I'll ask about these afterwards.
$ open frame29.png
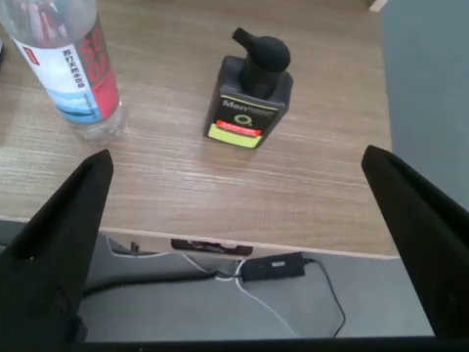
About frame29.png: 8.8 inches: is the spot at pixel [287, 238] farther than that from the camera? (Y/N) Y
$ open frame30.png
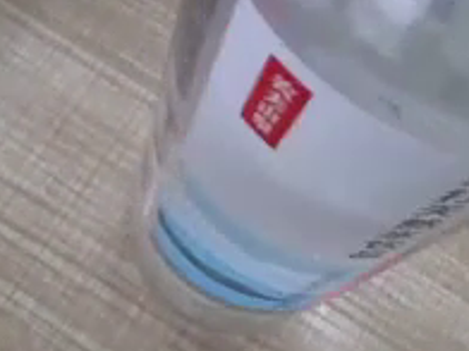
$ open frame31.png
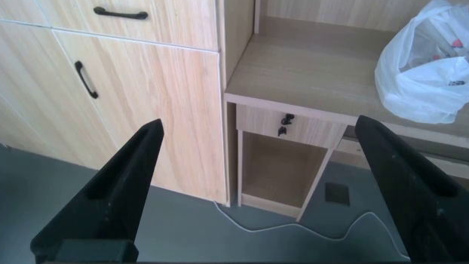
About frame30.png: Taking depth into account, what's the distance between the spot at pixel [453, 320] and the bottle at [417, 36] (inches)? I get 6.8 inches.
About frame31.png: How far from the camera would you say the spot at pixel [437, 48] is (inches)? About 25.2 inches from the camera.
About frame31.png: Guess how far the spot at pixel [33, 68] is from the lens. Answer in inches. Its depth is about 28.6 inches.
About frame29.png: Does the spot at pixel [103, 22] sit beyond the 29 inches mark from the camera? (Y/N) N
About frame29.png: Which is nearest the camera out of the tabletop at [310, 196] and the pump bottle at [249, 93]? Pretty sure it's the pump bottle.
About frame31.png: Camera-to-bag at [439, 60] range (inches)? Its depth is about 18.0 inches.
